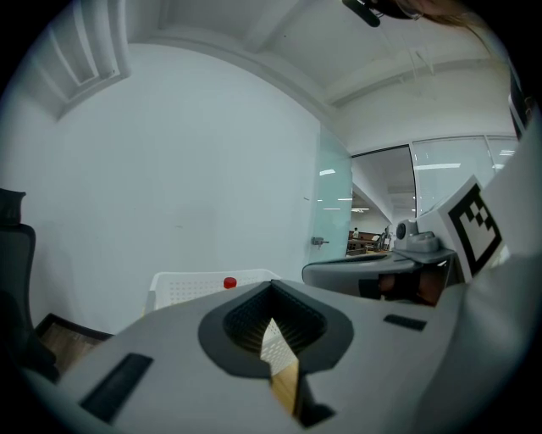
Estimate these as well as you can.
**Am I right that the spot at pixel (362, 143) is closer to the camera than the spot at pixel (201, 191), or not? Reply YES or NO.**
NO

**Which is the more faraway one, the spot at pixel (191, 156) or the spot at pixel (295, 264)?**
spot at pixel (295, 264)

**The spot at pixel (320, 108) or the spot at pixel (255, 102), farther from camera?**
spot at pixel (320, 108)

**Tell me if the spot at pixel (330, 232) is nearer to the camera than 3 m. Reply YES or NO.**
YES

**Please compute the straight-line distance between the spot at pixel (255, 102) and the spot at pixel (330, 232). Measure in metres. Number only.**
1.61

